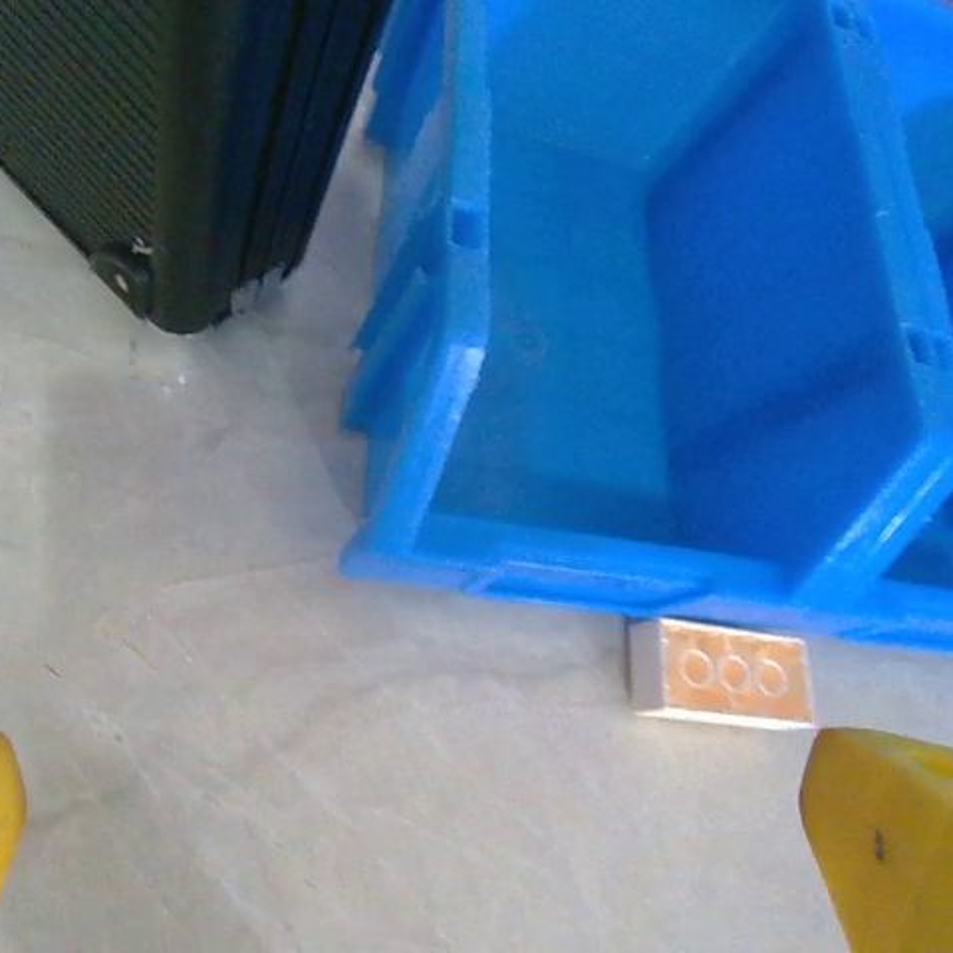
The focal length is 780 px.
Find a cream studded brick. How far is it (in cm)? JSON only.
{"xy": [721, 674], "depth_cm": 27.4}
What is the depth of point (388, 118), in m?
0.32
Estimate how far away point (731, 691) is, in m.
0.27
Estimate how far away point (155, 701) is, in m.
0.23
